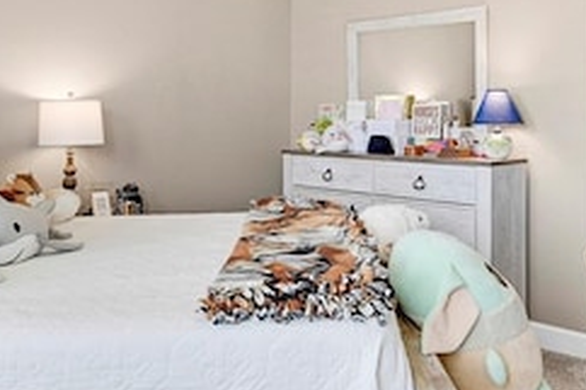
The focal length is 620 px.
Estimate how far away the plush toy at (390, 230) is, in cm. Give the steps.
Edges: (374, 247), (423, 211)
Physical span ≈ 22.4 cm
Span in the image = √((423 - 374)² + (247 - 211)²) = 61 px
Distance from the camera = focal length × physical span / span in the image = 620 × 22.4 / 61 = 227.7 cm
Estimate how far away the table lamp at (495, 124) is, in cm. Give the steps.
Edges: (497, 88), (497, 161)
Physical span ≈ 39.7 cm
Span in the image = 161 - 88 = 73 px
Distance from the camera = focal length × physical span / span in the image = 620 × 39.7 / 73 = 337.2 cm
